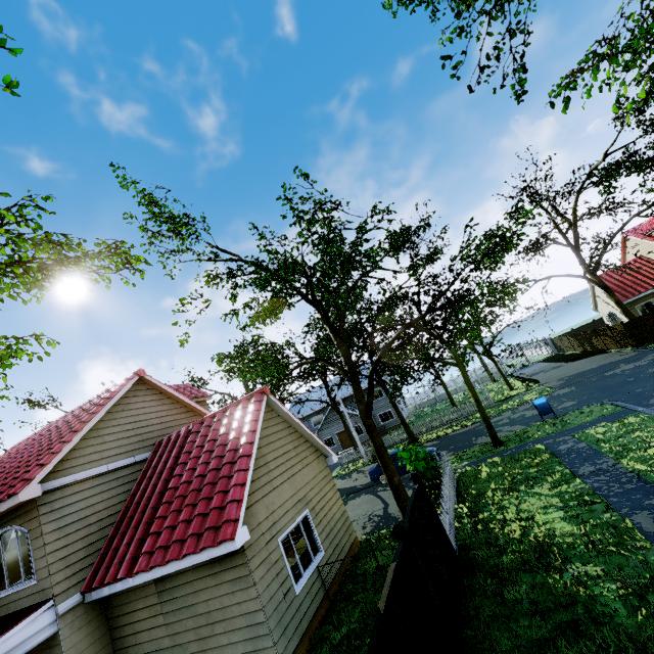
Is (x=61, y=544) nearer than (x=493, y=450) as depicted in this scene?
Yes

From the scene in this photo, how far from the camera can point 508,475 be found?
12984 mm

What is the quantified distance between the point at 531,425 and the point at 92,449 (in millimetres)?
20659

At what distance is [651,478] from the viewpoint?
29.1ft

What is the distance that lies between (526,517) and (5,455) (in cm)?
2009

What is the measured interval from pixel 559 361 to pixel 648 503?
35.8 metres

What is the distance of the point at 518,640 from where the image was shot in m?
5.82

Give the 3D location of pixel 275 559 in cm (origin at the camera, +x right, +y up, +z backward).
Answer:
(-133, -600, -844)

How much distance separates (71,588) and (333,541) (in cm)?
742

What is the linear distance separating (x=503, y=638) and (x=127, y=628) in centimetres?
926

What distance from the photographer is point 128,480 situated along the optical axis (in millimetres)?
11148

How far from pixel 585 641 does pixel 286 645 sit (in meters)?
6.00

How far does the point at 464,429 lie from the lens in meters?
25.2

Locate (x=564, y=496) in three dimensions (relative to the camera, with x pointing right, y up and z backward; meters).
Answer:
(7.11, -5.06, -9.79)

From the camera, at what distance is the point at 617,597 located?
5855 millimetres

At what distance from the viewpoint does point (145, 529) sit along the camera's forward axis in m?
9.14

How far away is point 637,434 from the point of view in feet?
38.4

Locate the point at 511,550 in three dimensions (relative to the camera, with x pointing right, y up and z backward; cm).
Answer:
(465, -563, -824)

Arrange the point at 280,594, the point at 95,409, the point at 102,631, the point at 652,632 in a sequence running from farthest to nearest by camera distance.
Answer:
the point at 95,409
the point at 102,631
the point at 280,594
the point at 652,632

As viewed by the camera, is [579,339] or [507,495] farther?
[579,339]

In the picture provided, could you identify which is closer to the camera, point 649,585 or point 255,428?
point 649,585

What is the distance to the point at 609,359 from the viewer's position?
26984 mm

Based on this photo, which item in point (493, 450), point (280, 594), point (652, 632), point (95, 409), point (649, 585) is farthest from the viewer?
point (493, 450)
